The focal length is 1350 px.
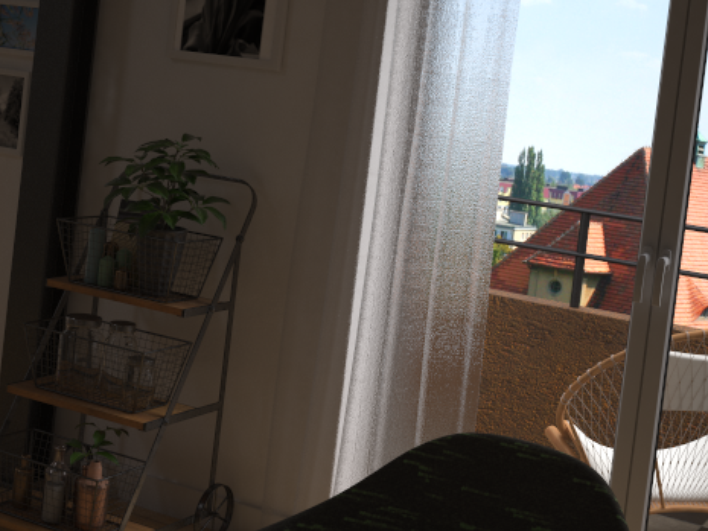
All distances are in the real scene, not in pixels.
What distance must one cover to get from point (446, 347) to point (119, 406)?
93 centimetres

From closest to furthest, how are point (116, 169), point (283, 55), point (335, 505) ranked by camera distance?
point (335, 505)
point (283, 55)
point (116, 169)

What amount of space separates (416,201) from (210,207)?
62cm

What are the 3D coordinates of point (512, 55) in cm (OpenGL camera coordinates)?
(43, 57, -364)

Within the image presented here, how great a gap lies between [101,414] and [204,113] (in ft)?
3.21

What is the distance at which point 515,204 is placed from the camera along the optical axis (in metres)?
3.94

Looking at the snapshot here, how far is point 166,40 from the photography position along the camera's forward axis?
417 cm

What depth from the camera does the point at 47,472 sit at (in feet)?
12.7

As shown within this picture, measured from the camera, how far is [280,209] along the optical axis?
159 inches

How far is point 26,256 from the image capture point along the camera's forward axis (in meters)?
4.30

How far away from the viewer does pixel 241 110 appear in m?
4.09

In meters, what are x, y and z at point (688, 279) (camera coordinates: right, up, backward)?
(0.92, -0.04, -3.72)

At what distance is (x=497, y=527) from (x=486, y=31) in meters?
1.71

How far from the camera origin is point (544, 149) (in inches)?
153

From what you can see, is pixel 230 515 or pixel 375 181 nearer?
pixel 375 181

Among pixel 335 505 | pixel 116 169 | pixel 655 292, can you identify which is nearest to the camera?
pixel 335 505

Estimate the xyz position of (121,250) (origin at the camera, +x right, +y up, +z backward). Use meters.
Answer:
(-0.69, 0.05, -4.00)

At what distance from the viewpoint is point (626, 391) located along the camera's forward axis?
382 centimetres

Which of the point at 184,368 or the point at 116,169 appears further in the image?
the point at 116,169

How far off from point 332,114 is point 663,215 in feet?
3.20

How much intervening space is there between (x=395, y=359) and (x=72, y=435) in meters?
1.28

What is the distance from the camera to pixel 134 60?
4264 millimetres
